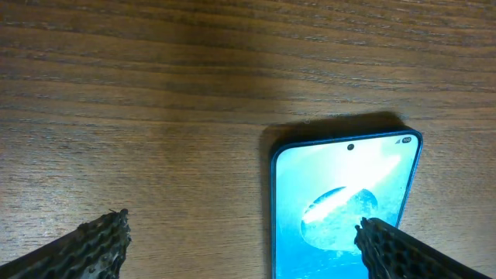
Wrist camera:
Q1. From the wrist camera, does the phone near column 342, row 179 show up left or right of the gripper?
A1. right

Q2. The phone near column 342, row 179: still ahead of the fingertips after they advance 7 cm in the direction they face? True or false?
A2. false

